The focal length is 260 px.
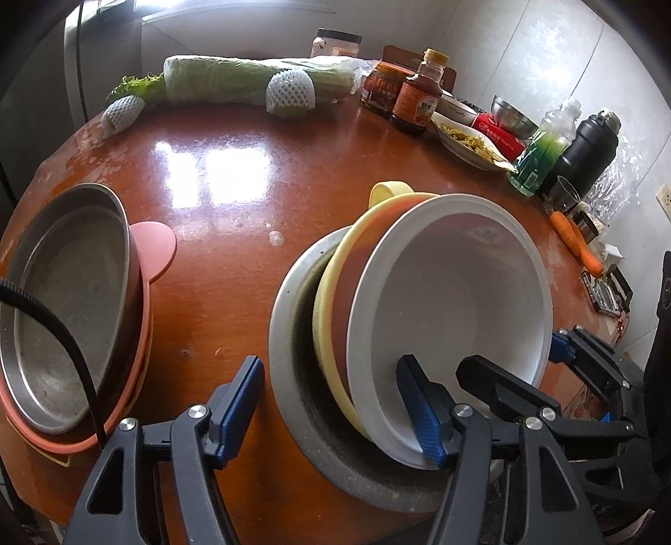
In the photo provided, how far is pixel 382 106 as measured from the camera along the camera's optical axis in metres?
0.342

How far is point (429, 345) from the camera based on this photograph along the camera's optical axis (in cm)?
11.8

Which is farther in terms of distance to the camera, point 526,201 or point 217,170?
point 526,201

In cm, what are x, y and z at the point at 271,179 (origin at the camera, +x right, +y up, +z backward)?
(-5.3, 9.8, -20.2)

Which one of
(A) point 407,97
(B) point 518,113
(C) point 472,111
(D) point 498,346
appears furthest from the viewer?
(C) point 472,111

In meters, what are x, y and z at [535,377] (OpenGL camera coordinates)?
(0.100, -0.042, -0.093)

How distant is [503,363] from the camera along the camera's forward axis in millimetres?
111

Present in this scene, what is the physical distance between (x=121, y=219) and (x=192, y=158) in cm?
15.5

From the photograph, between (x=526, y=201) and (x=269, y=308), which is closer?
(x=269, y=308)

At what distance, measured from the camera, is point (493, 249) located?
10.3 centimetres

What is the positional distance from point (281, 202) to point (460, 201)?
0.142 m

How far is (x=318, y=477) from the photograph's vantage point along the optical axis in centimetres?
10.4

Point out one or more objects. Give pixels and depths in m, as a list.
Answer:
- tabletop (260,210): 0.181 m

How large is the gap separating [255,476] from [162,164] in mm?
267

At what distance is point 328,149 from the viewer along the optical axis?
24.8cm

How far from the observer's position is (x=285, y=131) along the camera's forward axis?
0.833ft

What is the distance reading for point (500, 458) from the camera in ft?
0.198

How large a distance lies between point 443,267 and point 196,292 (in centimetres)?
13.6
